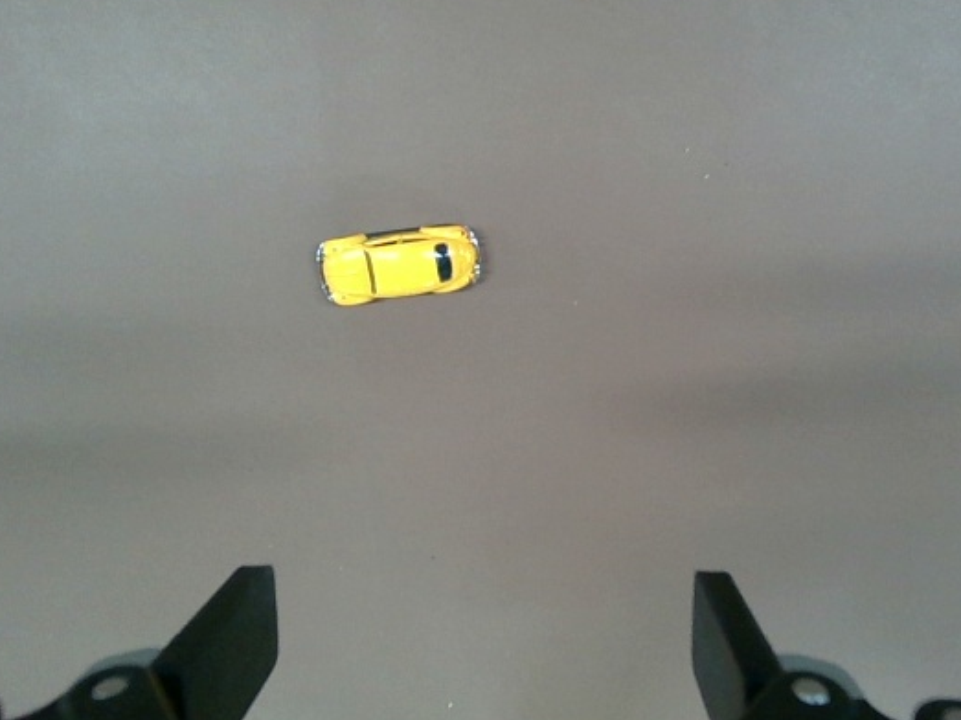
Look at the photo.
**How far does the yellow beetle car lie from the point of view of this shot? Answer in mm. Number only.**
475

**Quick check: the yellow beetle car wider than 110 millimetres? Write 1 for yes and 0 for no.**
0

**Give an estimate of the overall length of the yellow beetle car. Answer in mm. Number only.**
112

